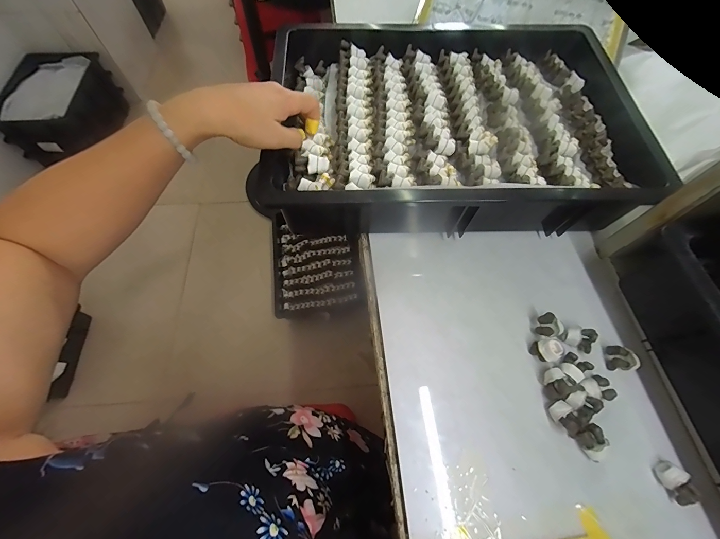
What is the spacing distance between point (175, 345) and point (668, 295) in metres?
1.221

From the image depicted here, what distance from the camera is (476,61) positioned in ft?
1.498

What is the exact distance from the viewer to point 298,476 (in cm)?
36.4

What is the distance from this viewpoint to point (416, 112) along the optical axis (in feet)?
1.307

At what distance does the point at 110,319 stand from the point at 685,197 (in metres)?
1.581

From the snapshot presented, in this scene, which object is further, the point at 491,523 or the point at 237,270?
the point at 237,270

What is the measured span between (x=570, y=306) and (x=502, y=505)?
225 millimetres

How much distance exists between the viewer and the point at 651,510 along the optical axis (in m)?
0.279

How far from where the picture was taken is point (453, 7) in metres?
0.576

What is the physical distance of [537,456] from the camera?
299mm

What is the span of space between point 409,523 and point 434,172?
0.349 metres

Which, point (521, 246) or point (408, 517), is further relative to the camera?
point (521, 246)

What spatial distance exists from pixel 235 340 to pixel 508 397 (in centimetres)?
97.4

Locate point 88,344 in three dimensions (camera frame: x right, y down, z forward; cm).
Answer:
(-101.9, 28.4, 116.1)

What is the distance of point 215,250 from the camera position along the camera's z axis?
1.199 m

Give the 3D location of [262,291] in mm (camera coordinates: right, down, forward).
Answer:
(-368, 83, 1170)

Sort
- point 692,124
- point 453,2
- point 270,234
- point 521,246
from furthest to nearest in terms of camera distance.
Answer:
point 270,234 > point 453,2 > point 692,124 > point 521,246

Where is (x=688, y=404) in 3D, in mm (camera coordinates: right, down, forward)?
(315, 130, 296)

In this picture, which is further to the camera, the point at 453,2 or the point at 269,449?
the point at 453,2

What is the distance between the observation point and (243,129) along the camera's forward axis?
0.282 m

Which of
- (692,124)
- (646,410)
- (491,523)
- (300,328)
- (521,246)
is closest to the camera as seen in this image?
(491,523)

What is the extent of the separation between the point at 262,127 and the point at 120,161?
125 millimetres

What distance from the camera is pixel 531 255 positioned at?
0.397 meters
